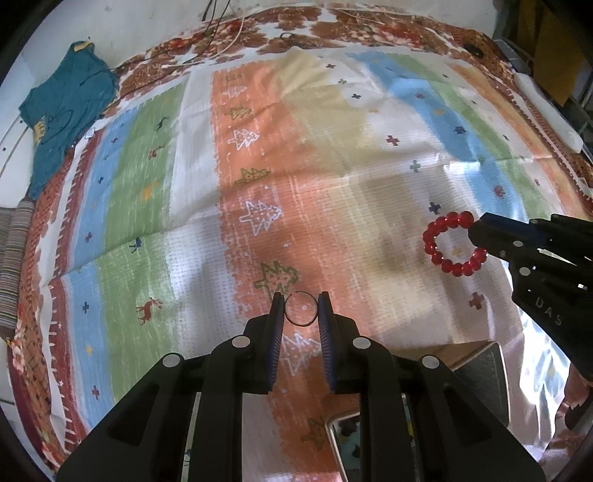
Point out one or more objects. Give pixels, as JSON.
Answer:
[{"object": "mirrored lid", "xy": [343, 441]}, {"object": "bracelet", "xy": [437, 237]}, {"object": "teal garment", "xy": [63, 111]}, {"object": "thin dark metal ring", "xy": [301, 294]}]

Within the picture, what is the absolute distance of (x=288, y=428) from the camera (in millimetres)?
149

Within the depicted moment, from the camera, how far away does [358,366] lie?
70 mm

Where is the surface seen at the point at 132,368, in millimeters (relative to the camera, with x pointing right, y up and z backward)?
(-179, -132, -166)

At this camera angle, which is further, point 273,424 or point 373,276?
point 373,276

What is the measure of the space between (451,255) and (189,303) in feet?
0.890

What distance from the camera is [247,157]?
0.266 metres

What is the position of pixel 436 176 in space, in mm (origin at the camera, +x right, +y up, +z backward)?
(169, 84, -237)

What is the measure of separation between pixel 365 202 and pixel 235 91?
30.2 centimetres

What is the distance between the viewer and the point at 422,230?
0.220 metres

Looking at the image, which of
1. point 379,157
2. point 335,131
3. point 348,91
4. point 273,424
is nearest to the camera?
point 273,424

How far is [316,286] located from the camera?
20.5 centimetres

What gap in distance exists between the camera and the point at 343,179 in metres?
0.237

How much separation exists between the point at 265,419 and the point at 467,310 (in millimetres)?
222

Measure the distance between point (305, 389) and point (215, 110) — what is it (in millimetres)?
393

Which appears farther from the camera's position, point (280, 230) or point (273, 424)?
point (280, 230)

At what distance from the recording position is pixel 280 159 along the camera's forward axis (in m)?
0.261

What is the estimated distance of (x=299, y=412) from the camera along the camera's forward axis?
157mm
